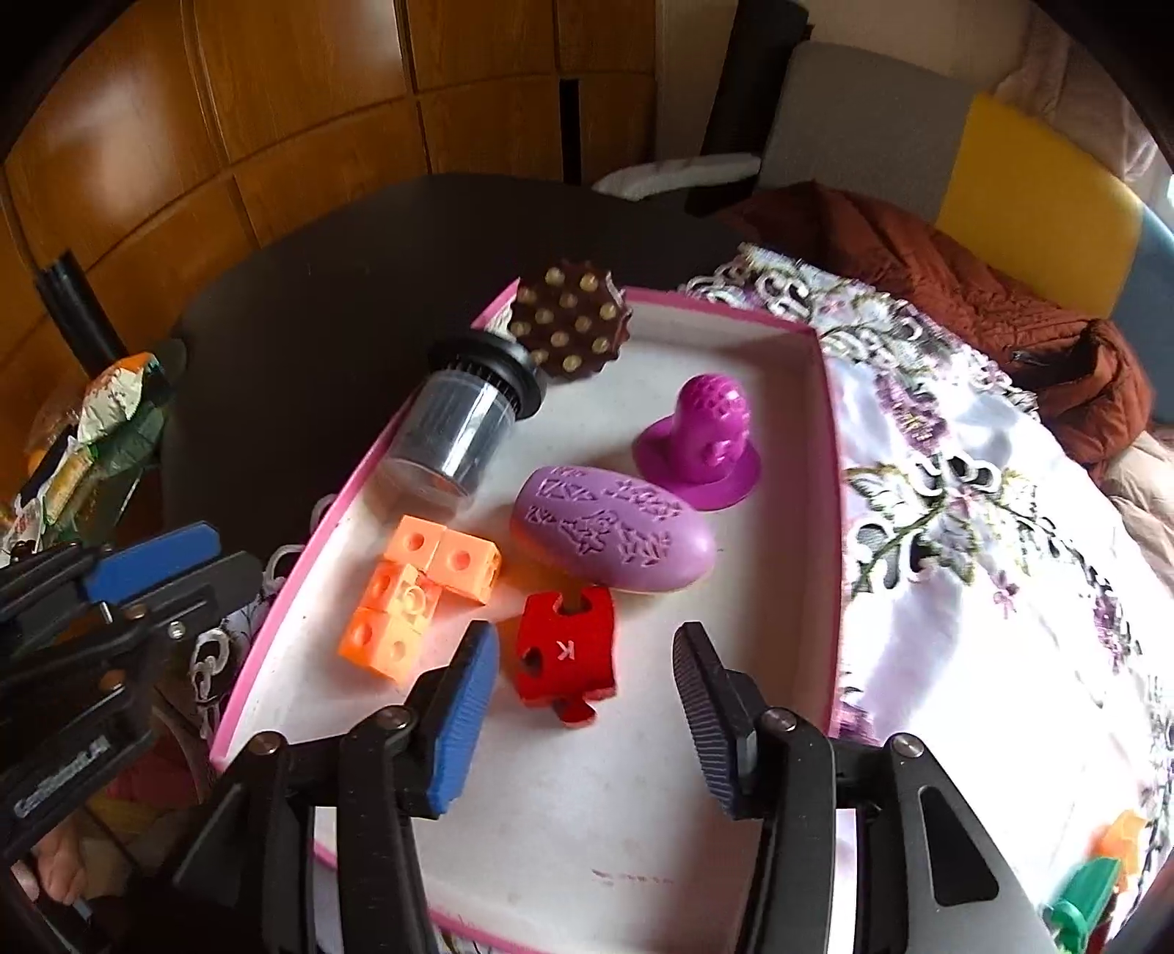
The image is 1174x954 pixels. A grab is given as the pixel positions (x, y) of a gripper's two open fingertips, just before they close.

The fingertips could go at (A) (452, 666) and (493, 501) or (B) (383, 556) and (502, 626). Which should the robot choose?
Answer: B

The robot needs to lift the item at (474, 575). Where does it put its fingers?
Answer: [[363, 584], [496, 644]]

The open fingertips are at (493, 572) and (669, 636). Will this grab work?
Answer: No

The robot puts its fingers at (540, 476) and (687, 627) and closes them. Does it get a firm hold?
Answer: Yes

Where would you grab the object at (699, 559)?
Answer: [[505, 518], [725, 582]]

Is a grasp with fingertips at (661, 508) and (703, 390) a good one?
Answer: Yes

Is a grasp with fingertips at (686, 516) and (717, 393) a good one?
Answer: Yes

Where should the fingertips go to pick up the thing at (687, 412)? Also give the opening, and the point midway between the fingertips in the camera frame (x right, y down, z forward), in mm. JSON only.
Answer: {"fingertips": [[626, 410], [792, 465]], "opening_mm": 79, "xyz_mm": [55, -34, 192]}

